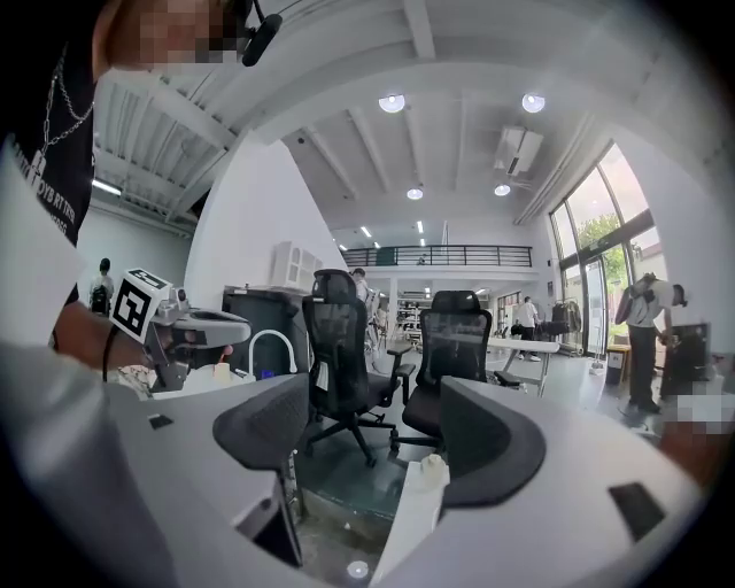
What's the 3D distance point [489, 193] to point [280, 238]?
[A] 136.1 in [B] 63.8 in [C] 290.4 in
C
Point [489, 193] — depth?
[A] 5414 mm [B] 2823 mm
A
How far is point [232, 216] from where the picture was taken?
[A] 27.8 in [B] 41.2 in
B
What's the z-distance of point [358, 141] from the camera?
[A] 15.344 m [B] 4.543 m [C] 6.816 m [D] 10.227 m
B
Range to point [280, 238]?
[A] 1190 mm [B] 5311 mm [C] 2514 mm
C
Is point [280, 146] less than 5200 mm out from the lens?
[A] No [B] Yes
B
